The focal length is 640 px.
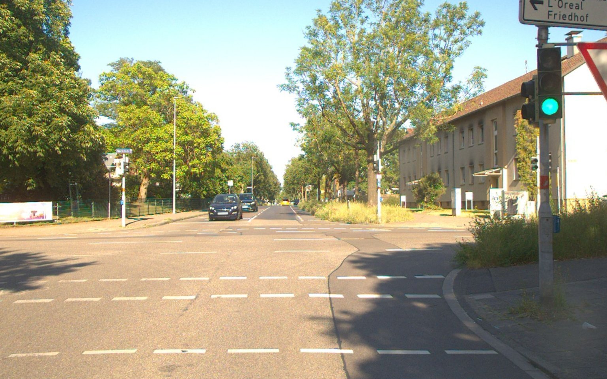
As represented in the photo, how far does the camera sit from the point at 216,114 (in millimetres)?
51104

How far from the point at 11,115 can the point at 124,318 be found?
22063 mm

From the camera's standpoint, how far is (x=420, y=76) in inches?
1290

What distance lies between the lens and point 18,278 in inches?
466

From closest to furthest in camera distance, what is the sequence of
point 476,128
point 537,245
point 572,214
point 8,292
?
point 8,292, point 537,245, point 572,214, point 476,128

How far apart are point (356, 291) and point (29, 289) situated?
5.31m

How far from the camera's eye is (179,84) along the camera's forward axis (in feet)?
177

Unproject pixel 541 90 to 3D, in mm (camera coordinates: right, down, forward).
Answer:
(2877, -1138, 7692)

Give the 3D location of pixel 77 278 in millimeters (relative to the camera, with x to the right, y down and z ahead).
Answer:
(-4145, 1563, 11697)

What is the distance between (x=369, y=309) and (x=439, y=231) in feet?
51.6

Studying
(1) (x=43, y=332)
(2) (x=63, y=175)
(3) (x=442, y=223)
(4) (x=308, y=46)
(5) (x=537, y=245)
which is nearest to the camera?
(1) (x=43, y=332)

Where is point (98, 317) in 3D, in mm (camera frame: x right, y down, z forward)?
(-2553, 1519, 7947)

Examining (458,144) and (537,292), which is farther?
(458,144)

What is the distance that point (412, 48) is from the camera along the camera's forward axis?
32687 mm

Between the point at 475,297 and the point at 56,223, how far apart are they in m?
25.1

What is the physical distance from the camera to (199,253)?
52.5ft

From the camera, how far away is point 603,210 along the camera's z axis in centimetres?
1341

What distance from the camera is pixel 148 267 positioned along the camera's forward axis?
511 inches

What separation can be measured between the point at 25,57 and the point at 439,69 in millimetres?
20545

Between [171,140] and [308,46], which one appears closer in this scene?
[308,46]

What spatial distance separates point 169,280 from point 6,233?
18.7 meters

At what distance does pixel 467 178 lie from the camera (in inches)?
1973

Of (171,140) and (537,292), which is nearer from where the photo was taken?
(537,292)
